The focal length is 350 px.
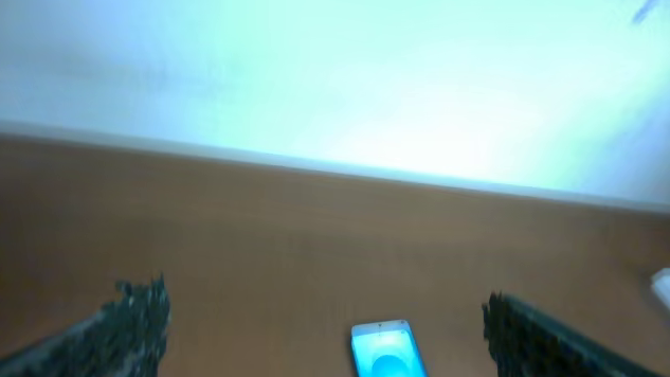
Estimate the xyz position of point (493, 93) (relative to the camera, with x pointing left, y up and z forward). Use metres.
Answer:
(-0.246, 0.147, 0.532)

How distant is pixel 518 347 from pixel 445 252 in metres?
0.45

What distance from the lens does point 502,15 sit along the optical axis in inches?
17.89

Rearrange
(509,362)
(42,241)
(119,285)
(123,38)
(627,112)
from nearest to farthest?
(509,362) < (119,285) < (42,241) < (123,38) < (627,112)

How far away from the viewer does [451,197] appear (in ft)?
2.01

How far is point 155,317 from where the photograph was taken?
0.09 metres

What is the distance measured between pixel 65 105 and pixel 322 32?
0.41 m

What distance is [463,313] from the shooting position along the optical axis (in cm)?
44.2

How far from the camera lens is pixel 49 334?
338mm

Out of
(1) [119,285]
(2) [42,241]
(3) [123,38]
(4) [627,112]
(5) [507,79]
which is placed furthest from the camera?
(4) [627,112]

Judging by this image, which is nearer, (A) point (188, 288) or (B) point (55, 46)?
(A) point (188, 288)

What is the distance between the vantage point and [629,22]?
0.47 m

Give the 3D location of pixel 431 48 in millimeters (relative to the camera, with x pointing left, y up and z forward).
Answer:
(-135, 197, 482)

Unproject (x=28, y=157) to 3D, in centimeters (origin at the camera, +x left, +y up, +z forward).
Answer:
(45.3, 4.6, 50.0)

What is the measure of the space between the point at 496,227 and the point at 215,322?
0.46 metres

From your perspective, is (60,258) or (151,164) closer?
(60,258)

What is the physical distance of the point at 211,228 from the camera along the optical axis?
1.539 feet

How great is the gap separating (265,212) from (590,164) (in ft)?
1.96

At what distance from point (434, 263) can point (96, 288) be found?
426 millimetres

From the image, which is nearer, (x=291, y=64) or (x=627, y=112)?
(x=291, y=64)

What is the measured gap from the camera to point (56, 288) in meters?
0.37

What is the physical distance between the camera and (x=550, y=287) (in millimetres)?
503

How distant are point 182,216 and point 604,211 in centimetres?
76.6
